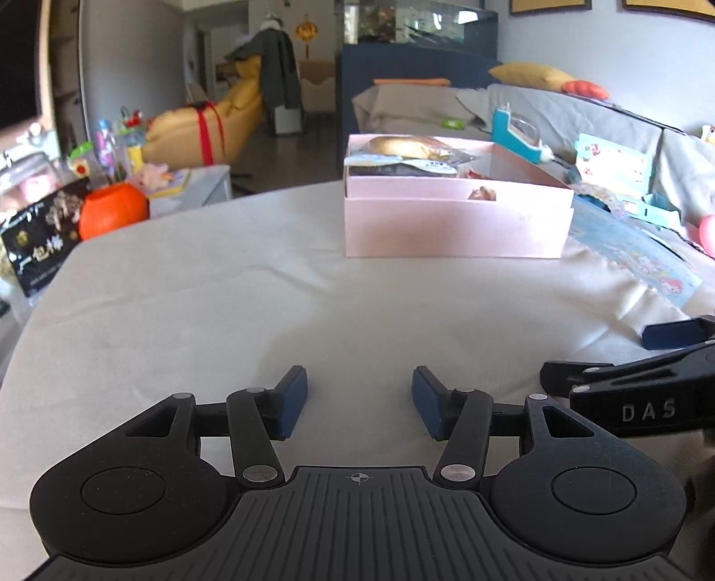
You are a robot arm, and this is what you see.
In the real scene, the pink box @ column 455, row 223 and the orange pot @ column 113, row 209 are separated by 56 cm, point to point.
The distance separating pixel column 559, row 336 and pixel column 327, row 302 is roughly 16 cm.
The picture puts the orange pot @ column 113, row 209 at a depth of 47 cm.
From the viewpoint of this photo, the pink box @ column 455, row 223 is 25 cm away.
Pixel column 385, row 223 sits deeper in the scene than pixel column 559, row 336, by 6 cm.
